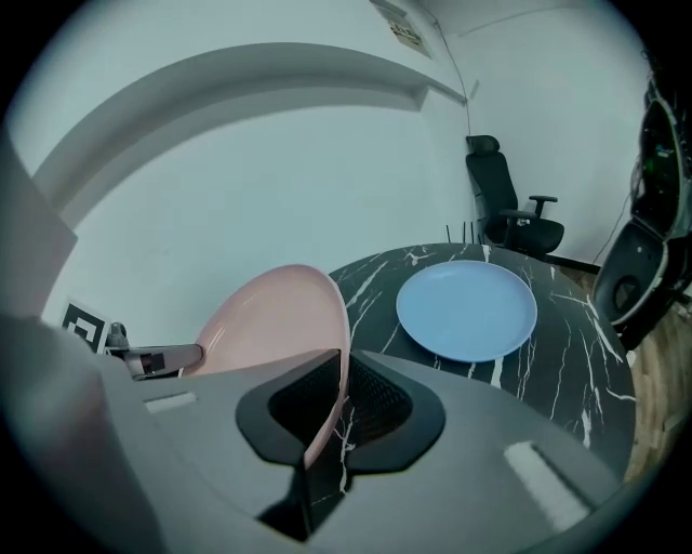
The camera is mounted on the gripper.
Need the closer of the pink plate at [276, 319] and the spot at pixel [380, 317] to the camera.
the pink plate at [276, 319]
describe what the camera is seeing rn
A gripper is at a dark round table with a blue plate on it and a pink plate tilted up beside it, with an office chair against white walls in the background.
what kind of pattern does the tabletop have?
white marble-like veins on black
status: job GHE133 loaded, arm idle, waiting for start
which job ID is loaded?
GHE133
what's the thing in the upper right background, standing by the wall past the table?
a black office chair
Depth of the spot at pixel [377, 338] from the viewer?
roughly 29 centimetres
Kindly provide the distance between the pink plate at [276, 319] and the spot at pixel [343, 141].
roughly 64 centimetres
